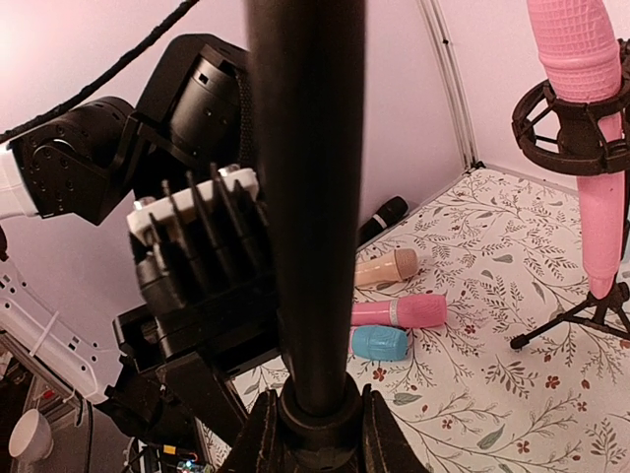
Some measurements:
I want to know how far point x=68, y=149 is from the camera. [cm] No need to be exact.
It's roughly 15 cm from the lens.
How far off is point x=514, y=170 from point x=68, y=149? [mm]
I'd say 744 mm.
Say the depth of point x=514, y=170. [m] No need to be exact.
It's roughly 0.63 m from the lens.
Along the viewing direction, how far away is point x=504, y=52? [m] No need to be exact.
That's 0.48 m.
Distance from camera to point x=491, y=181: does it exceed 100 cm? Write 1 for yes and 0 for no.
0
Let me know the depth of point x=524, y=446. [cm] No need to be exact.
About 24 cm from the camera.
